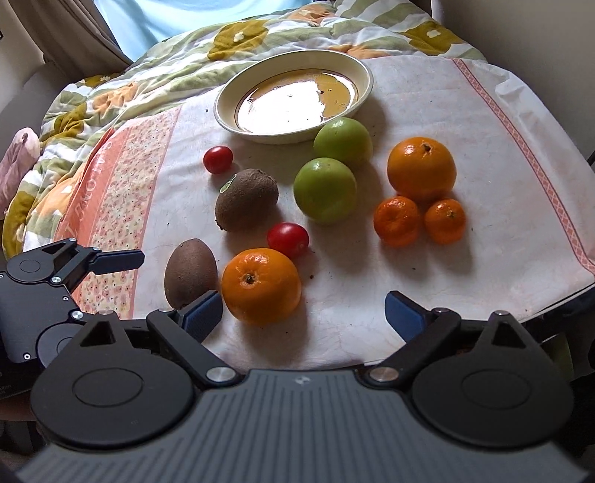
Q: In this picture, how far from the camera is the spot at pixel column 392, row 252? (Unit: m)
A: 0.221 m.
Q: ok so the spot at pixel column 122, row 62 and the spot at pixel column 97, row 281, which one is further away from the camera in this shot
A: The spot at pixel column 122, row 62.
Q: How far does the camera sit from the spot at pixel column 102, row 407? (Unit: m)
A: 0.036 m.
